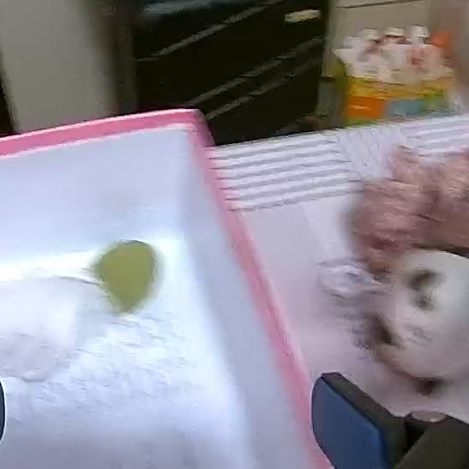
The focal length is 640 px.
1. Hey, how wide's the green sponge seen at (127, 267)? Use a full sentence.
A gripper closing on the green sponge seen at (127, 267) needs an opening of about 1.5 inches.
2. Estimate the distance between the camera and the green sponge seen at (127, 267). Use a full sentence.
Measured from the camera, the green sponge seen at (127, 267) is 15.0 inches away.
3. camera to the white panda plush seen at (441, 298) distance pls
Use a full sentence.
The white panda plush seen at (441, 298) has a depth from the camera of 12.1 inches.
